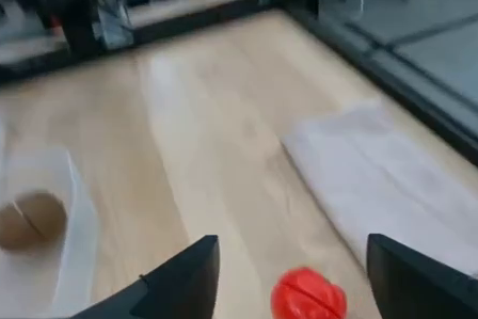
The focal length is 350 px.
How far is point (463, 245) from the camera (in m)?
0.28
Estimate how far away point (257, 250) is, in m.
0.32
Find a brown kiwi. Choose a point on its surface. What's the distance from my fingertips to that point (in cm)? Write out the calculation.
Where the fingertips would meet: pixel (292, 247), depth: about 10.9 cm
Brown kiwi: pixel (28, 223), depth: about 31.3 cm
Forward = object depth - fingertip depth = 31.3 - 10.9 = 20.4 cm
Right of the fingertips: about -22.3 cm
Down from the fingertips: about 1.4 cm
Straight-line distance = sqrt(forward^2 + right^2 + down^2) = sqrt(20.4^2 + (-22.3)^2 + 1.4^2) = 30.3 cm
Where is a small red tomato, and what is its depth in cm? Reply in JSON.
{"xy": [307, 299], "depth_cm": 23.2}
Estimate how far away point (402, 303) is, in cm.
8.3
